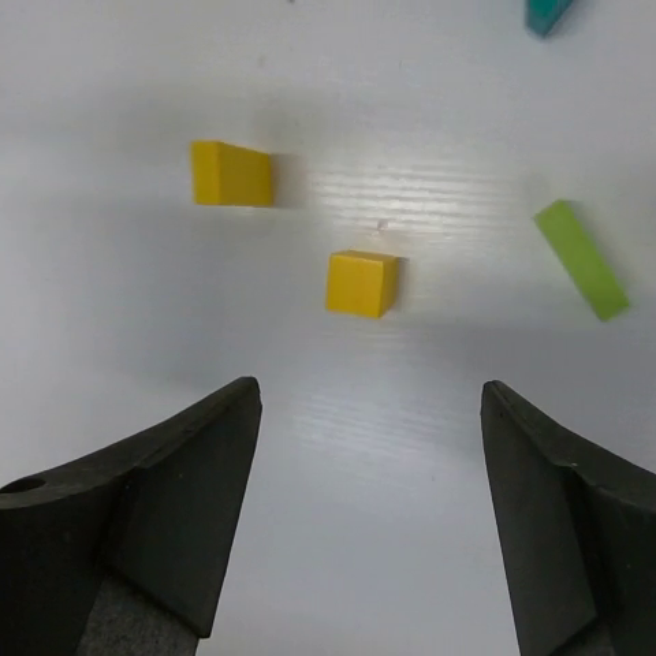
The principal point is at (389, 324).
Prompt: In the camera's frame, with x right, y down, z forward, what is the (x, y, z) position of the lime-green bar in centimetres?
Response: (7.7, -1.7, 20.3)

